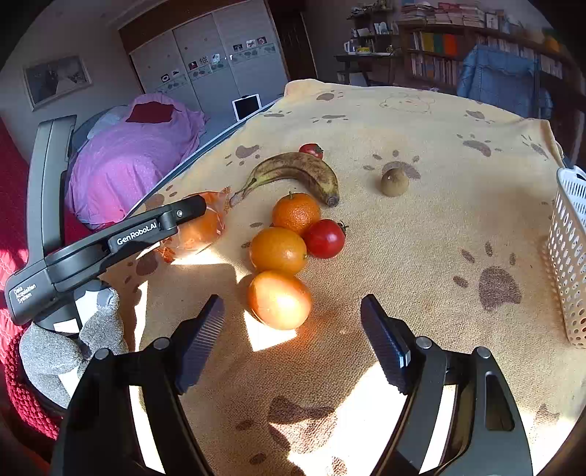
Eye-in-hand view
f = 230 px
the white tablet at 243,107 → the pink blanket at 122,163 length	88.2 cm
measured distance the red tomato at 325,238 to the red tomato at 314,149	13.7 cm
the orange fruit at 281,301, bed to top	3.2 cm
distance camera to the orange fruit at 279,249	15.4 cm
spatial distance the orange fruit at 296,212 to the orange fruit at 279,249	3.7 cm
